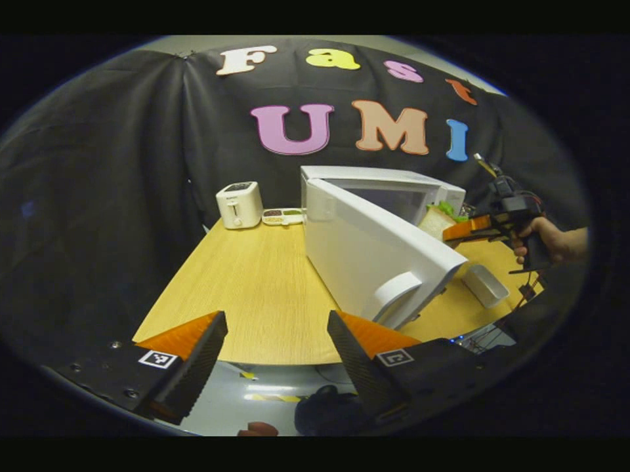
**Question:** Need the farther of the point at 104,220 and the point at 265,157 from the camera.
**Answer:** the point at 265,157

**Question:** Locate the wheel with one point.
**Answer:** no wheel in view

